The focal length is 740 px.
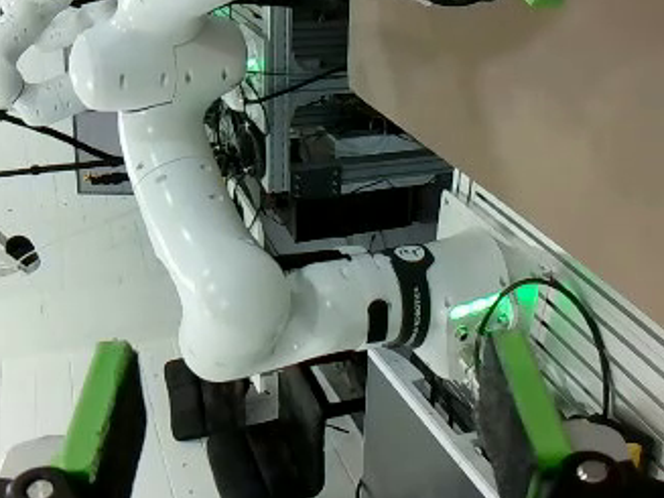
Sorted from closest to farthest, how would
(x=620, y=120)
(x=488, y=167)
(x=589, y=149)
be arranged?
(x=620, y=120) → (x=589, y=149) → (x=488, y=167)

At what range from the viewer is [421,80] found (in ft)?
2.502

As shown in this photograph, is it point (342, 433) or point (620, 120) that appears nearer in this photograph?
point (620, 120)

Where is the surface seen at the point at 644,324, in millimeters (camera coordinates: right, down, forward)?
(304, 78, 678)

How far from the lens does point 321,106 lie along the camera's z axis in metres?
2.068

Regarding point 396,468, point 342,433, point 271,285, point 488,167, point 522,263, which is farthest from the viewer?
point 342,433

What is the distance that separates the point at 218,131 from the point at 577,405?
1538 mm

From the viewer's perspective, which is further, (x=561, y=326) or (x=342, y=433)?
(x=342, y=433)

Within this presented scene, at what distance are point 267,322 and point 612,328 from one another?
0.361m

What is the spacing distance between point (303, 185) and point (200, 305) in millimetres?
1255

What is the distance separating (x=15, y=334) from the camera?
11.810ft

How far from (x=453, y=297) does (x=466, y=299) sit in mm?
15

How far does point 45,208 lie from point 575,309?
4188 millimetres

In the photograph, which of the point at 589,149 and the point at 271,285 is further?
the point at 271,285

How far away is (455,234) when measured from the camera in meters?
0.976

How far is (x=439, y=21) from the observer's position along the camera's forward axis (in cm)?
71.0

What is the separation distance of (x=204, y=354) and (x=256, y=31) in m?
1.191

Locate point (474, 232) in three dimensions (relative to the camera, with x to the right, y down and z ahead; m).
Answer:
(0.177, -0.018, 0.914)

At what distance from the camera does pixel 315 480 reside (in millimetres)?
2555

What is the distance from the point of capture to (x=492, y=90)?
0.641m

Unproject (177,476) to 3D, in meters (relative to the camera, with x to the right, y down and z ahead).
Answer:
(-0.612, 0.935, 2.883)

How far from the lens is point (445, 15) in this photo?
27.26 inches

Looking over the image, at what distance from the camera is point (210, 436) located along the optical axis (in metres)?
2.754
